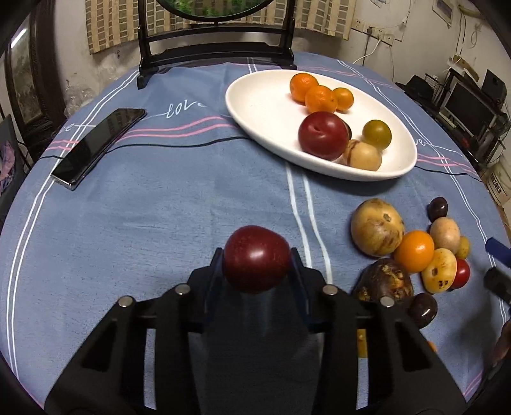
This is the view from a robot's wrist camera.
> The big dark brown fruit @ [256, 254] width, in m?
around 0.04m
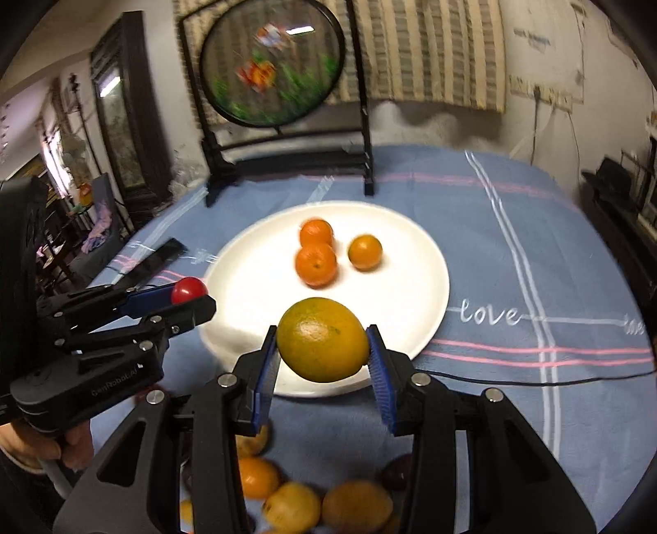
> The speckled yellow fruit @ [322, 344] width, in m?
around 0.04m
